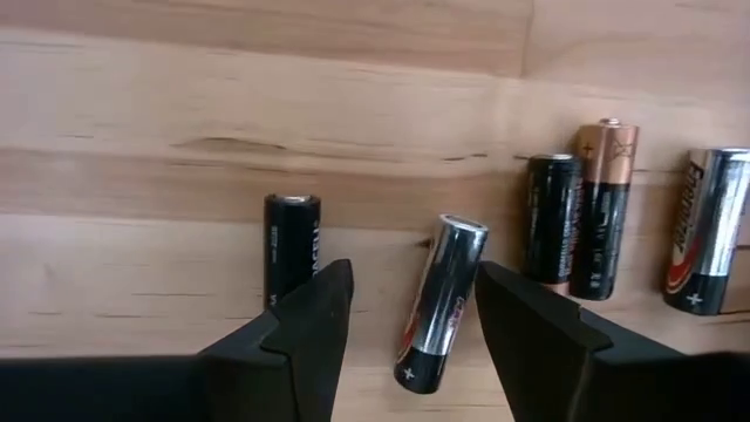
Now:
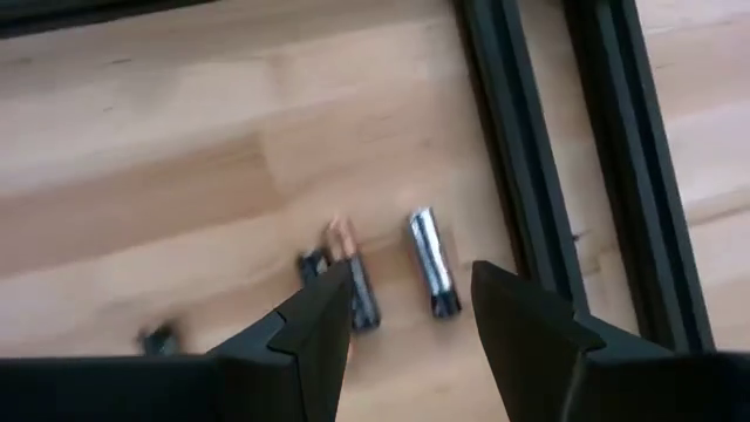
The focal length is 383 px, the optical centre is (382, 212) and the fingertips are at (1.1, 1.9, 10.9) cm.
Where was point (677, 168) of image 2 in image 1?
out of view
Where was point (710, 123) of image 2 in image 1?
out of view
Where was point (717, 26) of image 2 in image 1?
out of view
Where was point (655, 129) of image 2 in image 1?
out of view
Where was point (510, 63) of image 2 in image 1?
out of view
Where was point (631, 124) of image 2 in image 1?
out of view
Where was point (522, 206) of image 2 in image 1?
out of view
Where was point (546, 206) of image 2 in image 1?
out of view
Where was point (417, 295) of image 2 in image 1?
[654, 264]
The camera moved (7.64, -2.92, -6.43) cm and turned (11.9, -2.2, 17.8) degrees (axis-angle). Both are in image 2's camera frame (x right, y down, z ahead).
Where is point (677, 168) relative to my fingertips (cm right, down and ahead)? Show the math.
Same point in image 1: out of view, so can't triangulate
Depth by eye ~ 18.5 cm
Right of the camera ~ 14.5 cm
Down from the camera ~ -2.2 cm
Offset = (right, down, depth) - fingertips = (14.5, -2.2, 18.5) - (1.1, 1.9, 10.9) = (13.4, -4.1, 7.6) cm
Would the fingertips close on that exact spot? no
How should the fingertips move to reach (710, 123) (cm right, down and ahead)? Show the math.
Same point in image 1: out of view, so can't triangulate
Depth by eye ~ 18.8 cm
Right of the camera ~ 16.3 cm
Down from the camera ~ -4.4 cm
Offset = (right, down, depth) - fingertips = (16.3, -4.4, 18.8) - (1.1, 1.9, 10.9) = (15.2, -6.3, 7.9) cm
Would the fingertips close on that exact spot? no
